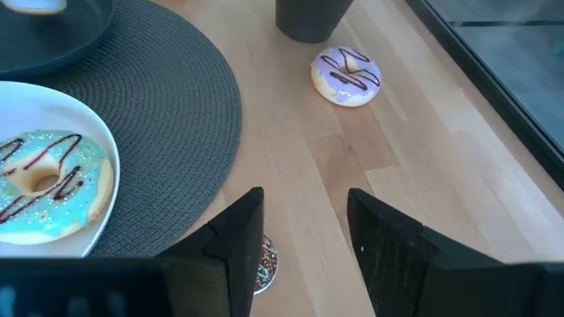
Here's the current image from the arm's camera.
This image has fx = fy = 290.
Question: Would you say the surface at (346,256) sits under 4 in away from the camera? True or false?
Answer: false

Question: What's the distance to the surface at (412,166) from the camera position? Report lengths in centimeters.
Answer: Roughly 30.5 cm.

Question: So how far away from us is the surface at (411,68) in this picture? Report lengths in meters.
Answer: 0.399 m, roughly.

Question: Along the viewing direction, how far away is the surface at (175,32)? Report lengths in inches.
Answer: Maybe 13.5 in.

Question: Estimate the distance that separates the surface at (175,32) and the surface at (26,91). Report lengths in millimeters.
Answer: I'd say 167 mm.

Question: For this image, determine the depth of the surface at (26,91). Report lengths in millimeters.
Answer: 234 mm.

